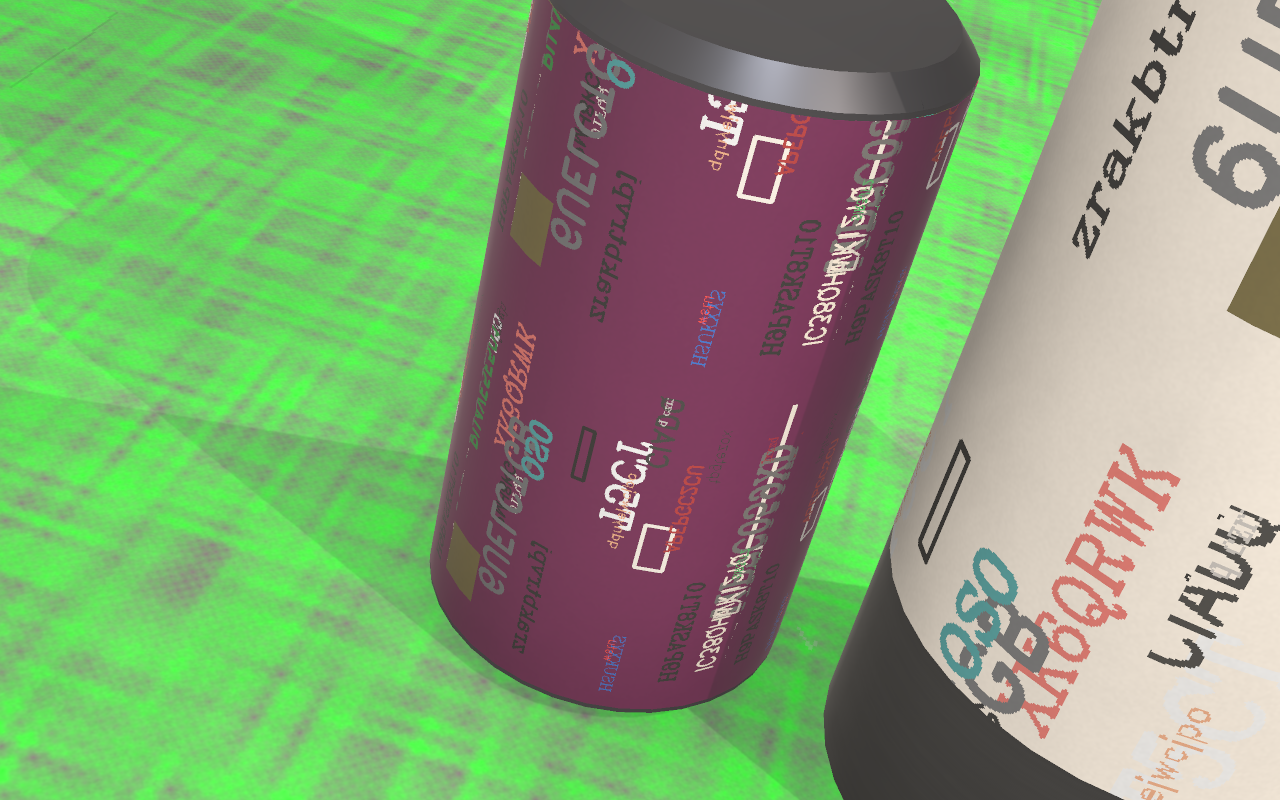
extra camera distance the spot at pixel (274, 351) compared to the can located at (682, 326): 4.5in
depth at the spot at pixel (1204, 712): 8.6in
the spot at pixel (780, 73) camera distance: 8.2in
closer one (the spot at pixel (95, 331), the spot at pixel (993, 296)): The spot at pixel (993, 296)
